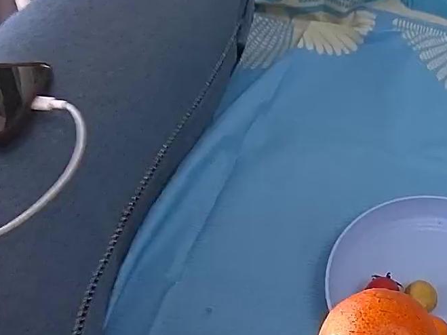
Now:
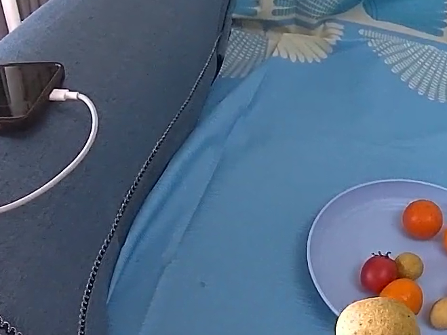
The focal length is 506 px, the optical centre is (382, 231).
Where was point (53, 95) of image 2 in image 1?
[36, 104]
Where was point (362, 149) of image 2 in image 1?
[391, 157]
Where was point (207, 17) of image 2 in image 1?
[223, 5]
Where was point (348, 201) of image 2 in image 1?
[374, 220]
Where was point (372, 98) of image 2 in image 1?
[404, 98]
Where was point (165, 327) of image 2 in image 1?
out of view
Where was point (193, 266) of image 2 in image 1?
[198, 289]
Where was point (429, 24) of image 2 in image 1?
out of view
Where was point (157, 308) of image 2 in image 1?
out of view
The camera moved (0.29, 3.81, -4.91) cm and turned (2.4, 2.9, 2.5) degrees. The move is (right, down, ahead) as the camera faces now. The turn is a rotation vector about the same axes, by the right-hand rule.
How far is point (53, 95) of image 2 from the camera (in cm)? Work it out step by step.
Match in image 1: (36, 104)
Lens distortion: too large to triangulate
Estimated depth ≈ 30.0 cm
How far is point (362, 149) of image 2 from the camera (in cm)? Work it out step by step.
Match in image 1: (391, 157)
Lens distortion: small
Corrected for the turn = (391, 157) rotated by (-2.4, -2.9, -2.5) degrees = (363, 179)
Disparity in y = 179 − 149 = 30 px
Pixels from centre = 179 − 231 = -52 px
Depth = (focal length × move down − pixels from centre × move ahead) ÷ disparity = (506 × 3.81 − (-52) × (-4.91)) ÷ 30 = (1927.86 − 255.32) ÷ 30 = 1672.54 ÷ 30 = 55.8 cm
